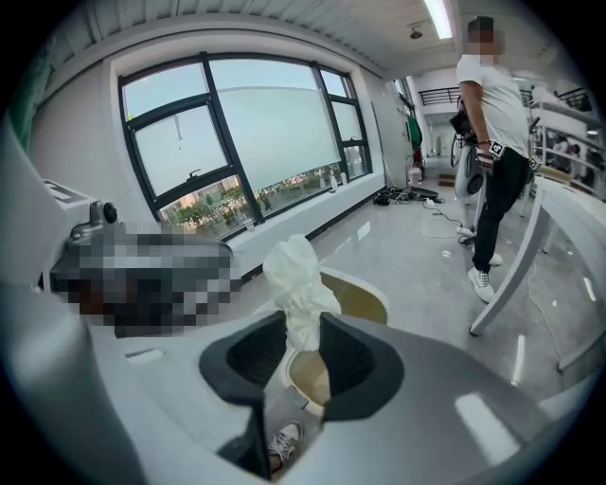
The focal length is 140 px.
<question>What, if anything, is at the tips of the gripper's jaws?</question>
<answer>A crumpled white wad that looks like tissue or thin cloth is between the tips of the jaws.</answer>
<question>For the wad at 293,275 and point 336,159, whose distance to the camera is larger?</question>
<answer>point 336,159</answer>
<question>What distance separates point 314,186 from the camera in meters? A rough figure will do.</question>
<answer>roughly 2.0 m</answer>
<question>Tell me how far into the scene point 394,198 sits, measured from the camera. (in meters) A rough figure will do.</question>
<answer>roughly 2.1 m</answer>
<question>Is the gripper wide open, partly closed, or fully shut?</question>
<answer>The gripper is partly closed, with a narrow gap left between its jaws.</answer>
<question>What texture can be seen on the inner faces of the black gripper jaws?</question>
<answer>The inner faces of the black jaws have a ridged texture.</answer>
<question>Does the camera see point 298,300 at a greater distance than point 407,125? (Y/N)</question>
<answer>N</answer>
